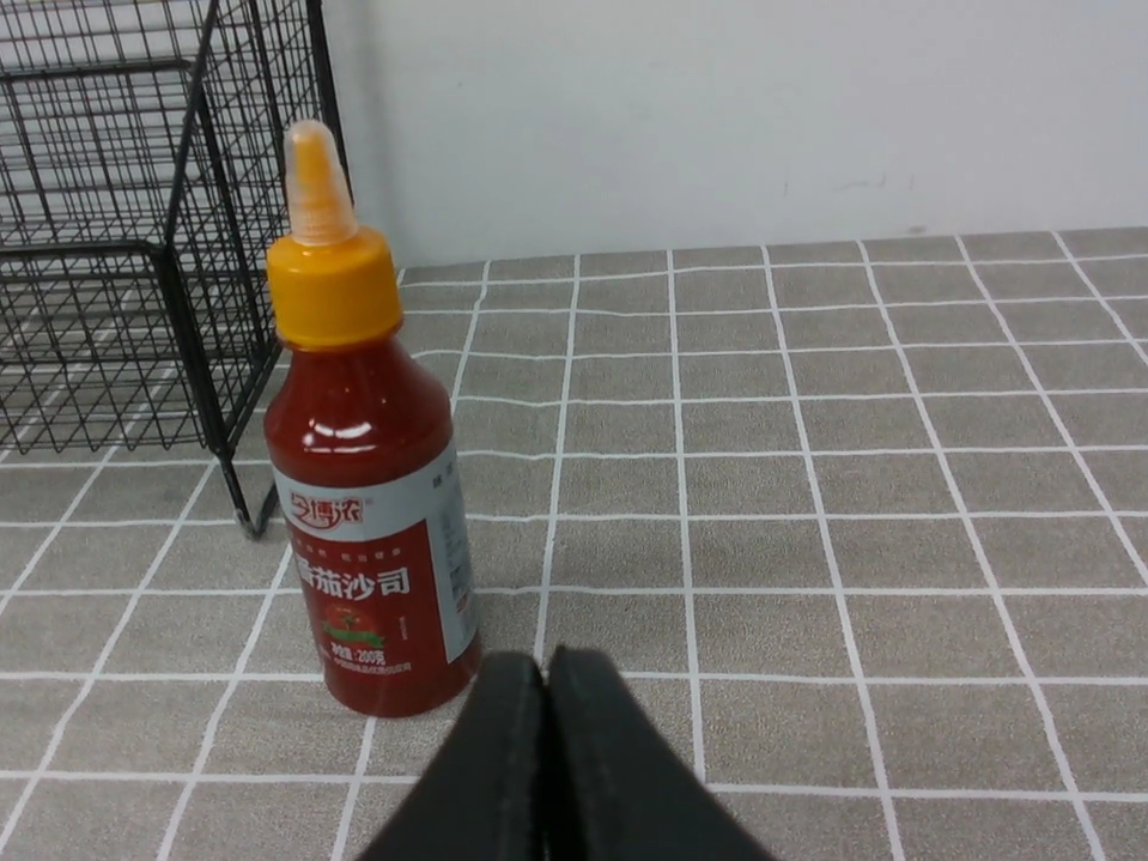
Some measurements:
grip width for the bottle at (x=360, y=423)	4.9 centimeters.
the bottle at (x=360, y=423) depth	27.6 centimeters.
